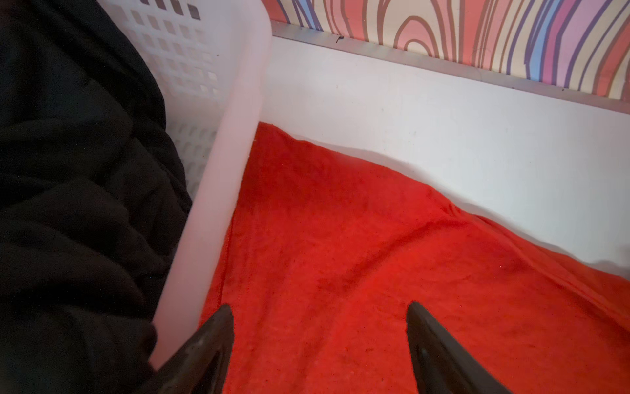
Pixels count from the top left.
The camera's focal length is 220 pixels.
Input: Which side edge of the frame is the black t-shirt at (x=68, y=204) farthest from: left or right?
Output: right
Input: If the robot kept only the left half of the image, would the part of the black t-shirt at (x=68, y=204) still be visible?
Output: yes
